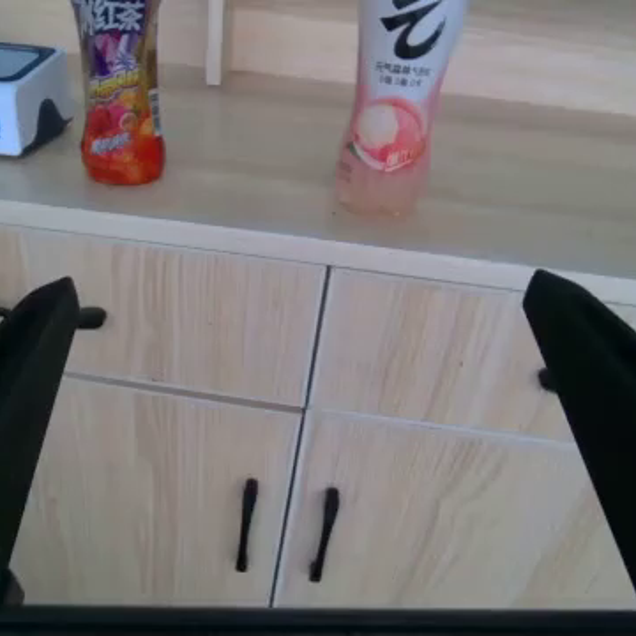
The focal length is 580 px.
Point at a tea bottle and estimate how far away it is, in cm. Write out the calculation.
Position in the image: (119, 92)
Edge pixels: (83, 93), (155, 91)
Size in the image = √((155 − 83)² + (93 − 91)²) = 72 px
Real size ≈ 5.0 cm
Depth = focal length × real size ÷ size in the image = 580 × 5.0 ÷ 72 = 40.3 cm
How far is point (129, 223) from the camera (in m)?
0.39
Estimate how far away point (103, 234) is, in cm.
39.6
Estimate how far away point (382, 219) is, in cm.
41.8
